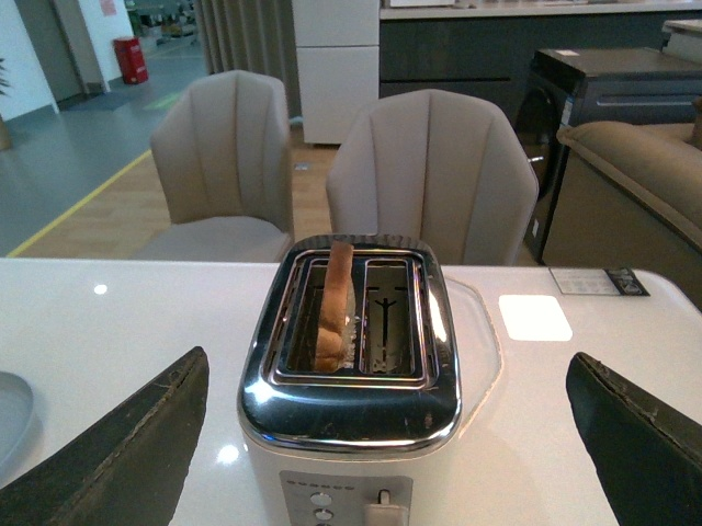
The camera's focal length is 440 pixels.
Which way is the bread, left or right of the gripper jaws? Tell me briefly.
Going by the photo, left.
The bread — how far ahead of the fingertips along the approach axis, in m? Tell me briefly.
About 0.193 metres, forward only.
